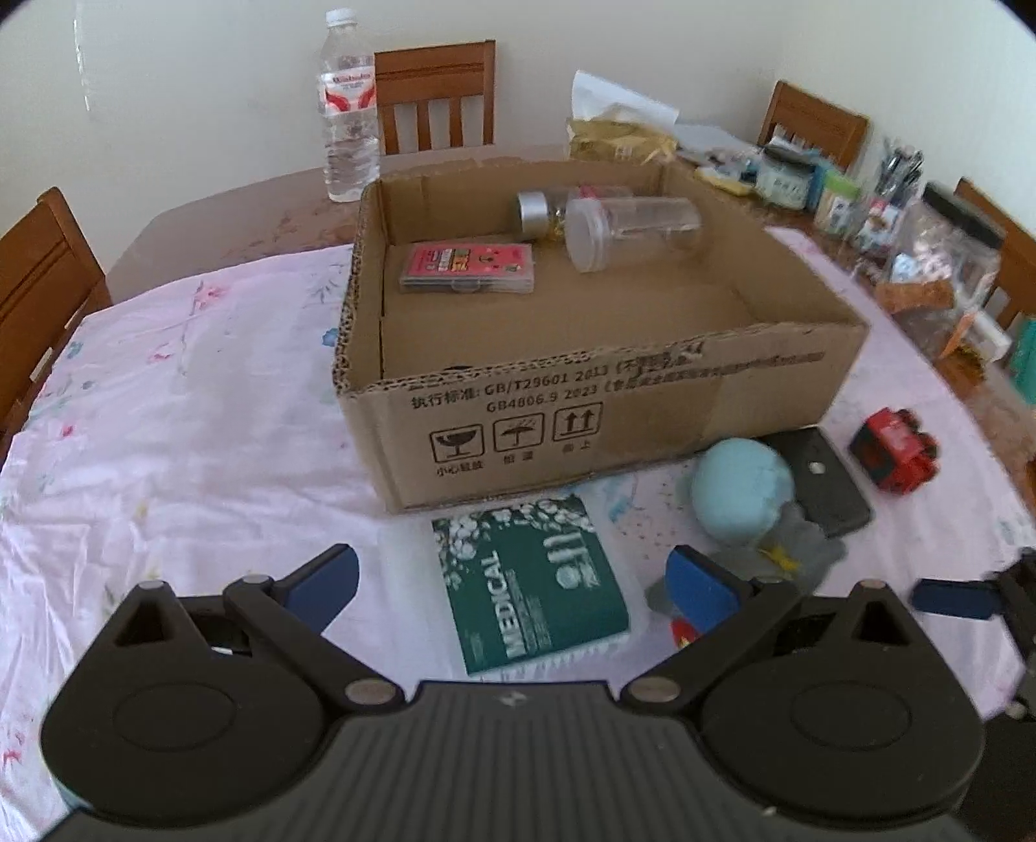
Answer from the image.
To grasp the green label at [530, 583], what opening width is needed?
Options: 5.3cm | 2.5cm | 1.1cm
5.3cm
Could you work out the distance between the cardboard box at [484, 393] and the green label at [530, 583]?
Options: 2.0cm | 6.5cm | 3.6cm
6.5cm
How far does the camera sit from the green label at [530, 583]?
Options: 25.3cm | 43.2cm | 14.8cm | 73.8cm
14.8cm
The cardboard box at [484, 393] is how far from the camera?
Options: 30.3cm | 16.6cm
16.6cm
